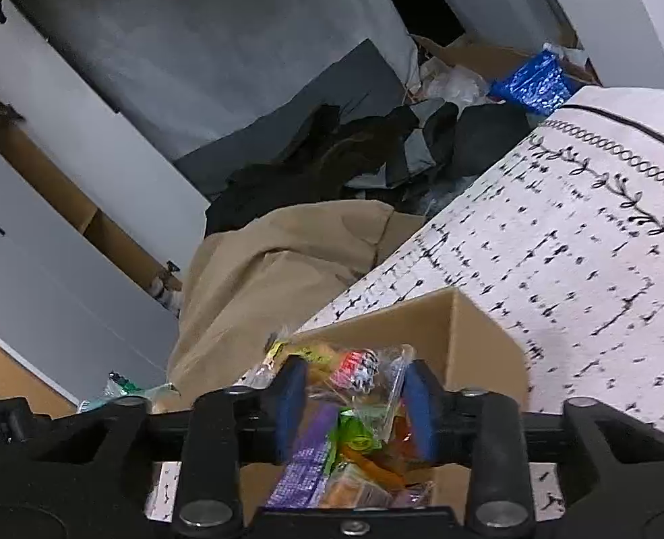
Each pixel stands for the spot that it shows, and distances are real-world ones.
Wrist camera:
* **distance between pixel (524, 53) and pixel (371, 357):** 1.29 m
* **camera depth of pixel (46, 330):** 1.03 m
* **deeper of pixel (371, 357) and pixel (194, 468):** pixel (371, 357)
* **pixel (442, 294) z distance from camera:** 0.26 m
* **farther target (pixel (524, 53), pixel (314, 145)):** pixel (314, 145)
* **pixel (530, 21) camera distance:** 1.08 m
